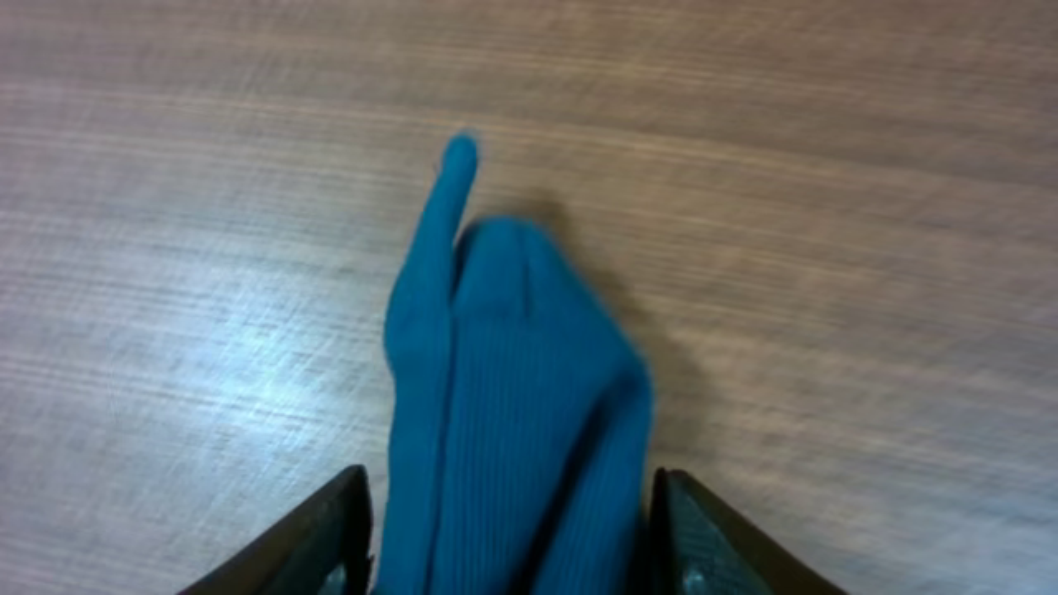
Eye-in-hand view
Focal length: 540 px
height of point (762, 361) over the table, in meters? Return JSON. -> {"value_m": 0.000}
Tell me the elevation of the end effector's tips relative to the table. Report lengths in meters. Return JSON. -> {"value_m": 0.015}
